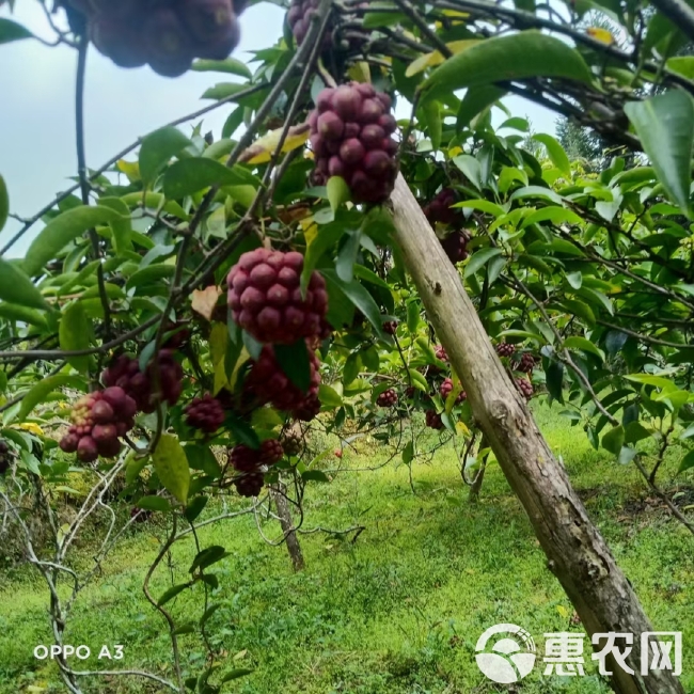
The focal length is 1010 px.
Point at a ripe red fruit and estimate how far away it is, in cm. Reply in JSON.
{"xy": [356, 140], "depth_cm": 78.4}
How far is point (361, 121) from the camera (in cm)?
79.0
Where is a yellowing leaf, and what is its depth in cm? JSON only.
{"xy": [438, 57], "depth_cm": 81.1}
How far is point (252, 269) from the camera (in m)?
0.831
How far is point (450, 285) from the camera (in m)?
1.053
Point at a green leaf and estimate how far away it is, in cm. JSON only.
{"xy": [507, 62], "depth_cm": 67.3}
